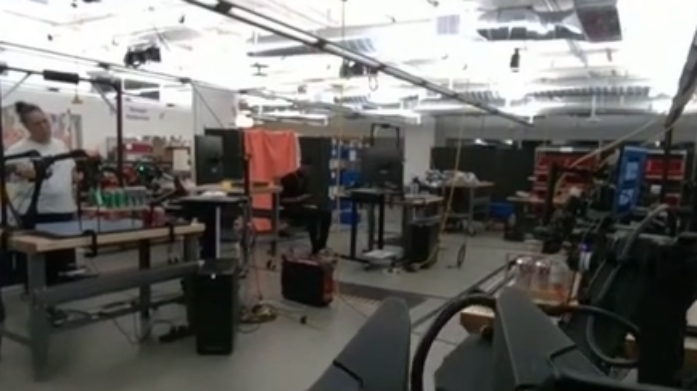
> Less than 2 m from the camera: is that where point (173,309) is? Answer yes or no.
no
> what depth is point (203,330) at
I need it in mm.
The depth is 3632 mm.
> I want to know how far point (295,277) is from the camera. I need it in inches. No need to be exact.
Depth: 190 in.
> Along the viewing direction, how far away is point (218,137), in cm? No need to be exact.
474 cm, roughly.
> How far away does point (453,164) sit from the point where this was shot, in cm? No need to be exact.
602 cm, roughly.
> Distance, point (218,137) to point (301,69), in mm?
My estimate is 1833 mm.
